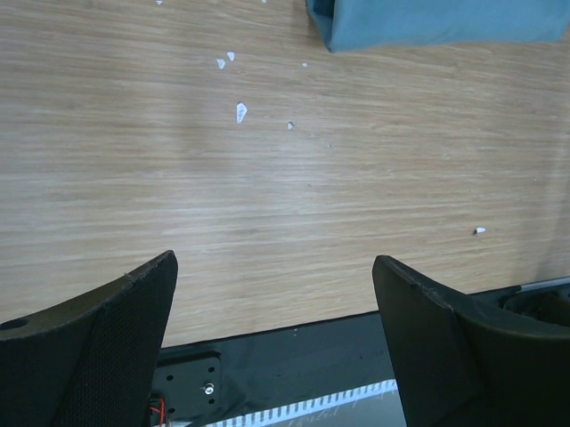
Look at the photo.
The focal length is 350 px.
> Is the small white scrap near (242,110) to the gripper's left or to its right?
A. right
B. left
B
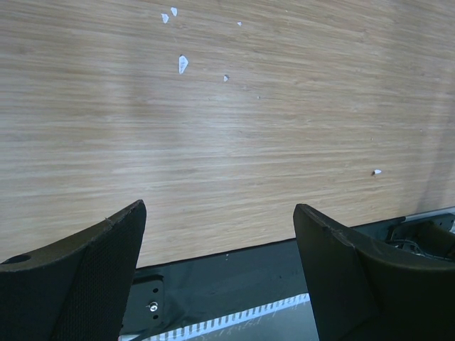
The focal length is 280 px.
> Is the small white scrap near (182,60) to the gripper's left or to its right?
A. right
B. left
B
